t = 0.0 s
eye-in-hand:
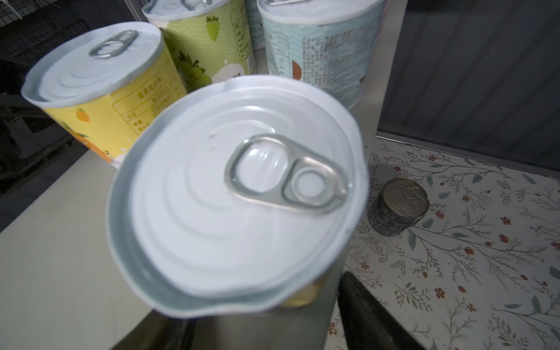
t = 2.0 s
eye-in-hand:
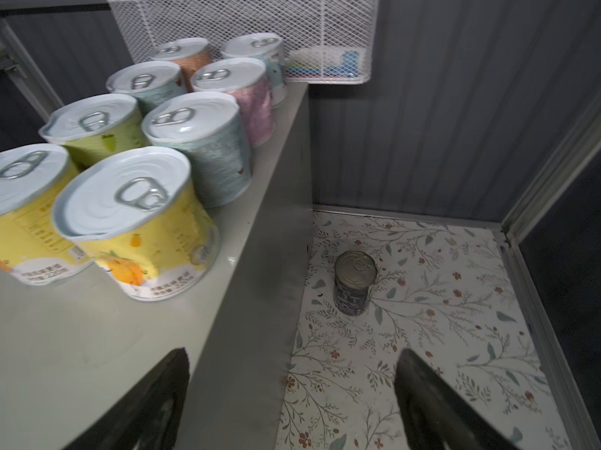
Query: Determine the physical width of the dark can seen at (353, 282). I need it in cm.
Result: 6.6 cm
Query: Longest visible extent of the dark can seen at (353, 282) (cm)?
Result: 12.0 cm
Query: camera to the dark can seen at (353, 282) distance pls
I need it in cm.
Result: 42.9 cm
